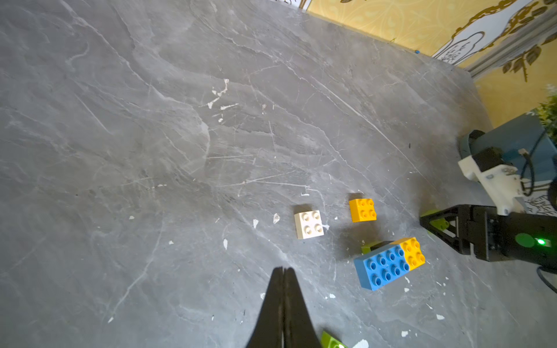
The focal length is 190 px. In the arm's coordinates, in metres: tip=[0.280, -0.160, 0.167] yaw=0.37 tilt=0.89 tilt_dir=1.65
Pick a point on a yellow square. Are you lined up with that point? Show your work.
Yellow square: at (412, 252)
Going straight down, the gripper lands at: (235, 262)
Offset right in the picture ≈ 0.220 m
Offset up in the picture ≈ 0.009 m
Picture right, in the arm's axes = (cos(yaw), sin(yaw)) = (cos(0.37), sin(0.37)) = (0.932, 0.362)
Picture up, in the arm's axes = (-sin(yaw), cos(yaw)) = (-0.362, 0.932)
Move = offset right × picture right + offset up × picture up = 0.220 × (0.932, 0.362) + 0.009 × (-0.362, 0.932) = (0.202, 0.088) m
New position = tip + move = (0.280, -0.160) + (0.202, 0.088) = (0.482, -0.072) m
Distance to move = √(0.202² + 0.088²) = 0.220 m
Lined up (within 0.02 m)? 0.220 ≥ 0.02, so no
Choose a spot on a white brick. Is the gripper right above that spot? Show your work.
White brick: at (308, 224)
Going straight down, the gripper lands at: (235, 262)
Offset right in the picture ≈ 0.091 m
Offset up in the picture ≈ 0.043 m
Picture right, in the arm's axes = (cos(yaw), sin(yaw)) = (cos(0.37), sin(0.37)) = (0.932, 0.362)
Picture up, in the arm's axes = (-sin(yaw), cos(yaw)) = (-0.362, 0.932)
Move = offset right × picture right + offset up × picture up = 0.091 × (0.932, 0.362) + 0.043 × (-0.362, 0.932) = (0.069, 0.073) m
New position = tip + move = (0.280, -0.160) + (0.069, 0.073) = (0.349, -0.087) m
Distance to move = √(0.069² + 0.073²) = 0.100 m
Lined up (within 0.02 m)? 0.100 ≥ 0.02, so no
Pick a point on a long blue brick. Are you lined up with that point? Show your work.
Long blue brick: at (381, 266)
Going straight down, the gripper lands at: (235, 262)
Offset right in the picture ≈ 0.164 m
Offset up in the picture ≈ -0.005 m
Picture right, in the arm's axes = (cos(yaw), sin(yaw)) = (cos(0.37), sin(0.37)) = (0.932, 0.362)
Picture up, in the arm's axes = (-sin(yaw), cos(yaw)) = (-0.362, 0.932)
Move = offset right × picture right + offset up × picture up = 0.164 × (0.932, 0.362) + (-0.005) × (-0.362, 0.932) = (0.155, 0.055) m
New position = tip + move = (0.280, -0.160) + (0.155, 0.055) = (0.435, -0.105) m
Distance to move = √(0.155² + 0.055²) = 0.164 m
Lined up (within 0.02 m)? 0.164 ≥ 0.02, so no
